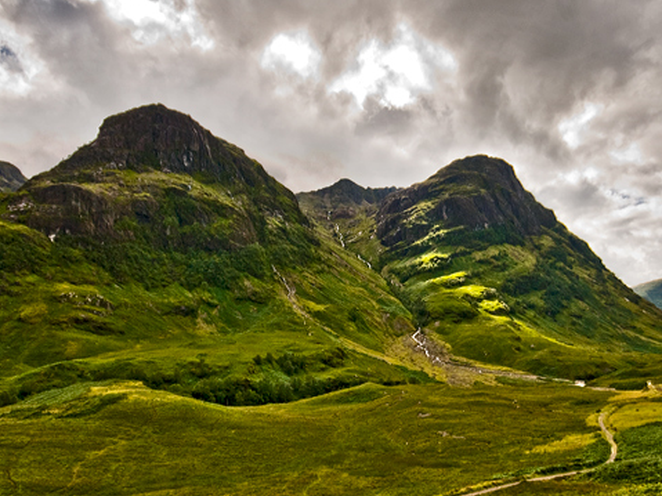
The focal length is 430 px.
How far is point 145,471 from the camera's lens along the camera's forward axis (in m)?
44.0

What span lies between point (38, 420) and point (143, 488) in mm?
31603

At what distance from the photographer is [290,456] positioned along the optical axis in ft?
179

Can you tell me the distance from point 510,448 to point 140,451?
4822 centimetres

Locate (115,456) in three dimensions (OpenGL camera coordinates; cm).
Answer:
(-2741, -2691, -4721)

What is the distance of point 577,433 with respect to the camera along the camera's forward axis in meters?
68.4

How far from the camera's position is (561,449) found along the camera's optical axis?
190 ft

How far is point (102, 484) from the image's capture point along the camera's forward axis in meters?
39.5

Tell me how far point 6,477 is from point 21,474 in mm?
1539

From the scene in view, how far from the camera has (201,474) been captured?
148ft

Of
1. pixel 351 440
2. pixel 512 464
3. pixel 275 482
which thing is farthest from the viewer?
pixel 351 440

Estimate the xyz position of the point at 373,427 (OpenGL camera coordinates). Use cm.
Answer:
(527, -3101, -7250)

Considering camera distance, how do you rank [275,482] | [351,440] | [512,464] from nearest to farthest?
1. [275,482]
2. [512,464]
3. [351,440]

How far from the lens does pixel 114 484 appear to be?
3991 cm

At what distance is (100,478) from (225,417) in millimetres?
27864

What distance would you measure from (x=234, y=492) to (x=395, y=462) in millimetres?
23663

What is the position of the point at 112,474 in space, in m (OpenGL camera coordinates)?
(-24.93, -26.20, -42.20)

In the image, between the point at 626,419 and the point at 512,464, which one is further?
the point at 626,419

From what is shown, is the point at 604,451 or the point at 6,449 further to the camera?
the point at 604,451

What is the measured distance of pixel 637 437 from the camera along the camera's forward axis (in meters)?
60.0

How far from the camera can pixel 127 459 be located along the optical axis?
154ft

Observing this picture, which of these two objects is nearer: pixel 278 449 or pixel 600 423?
pixel 278 449

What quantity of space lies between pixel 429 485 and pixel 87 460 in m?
38.1
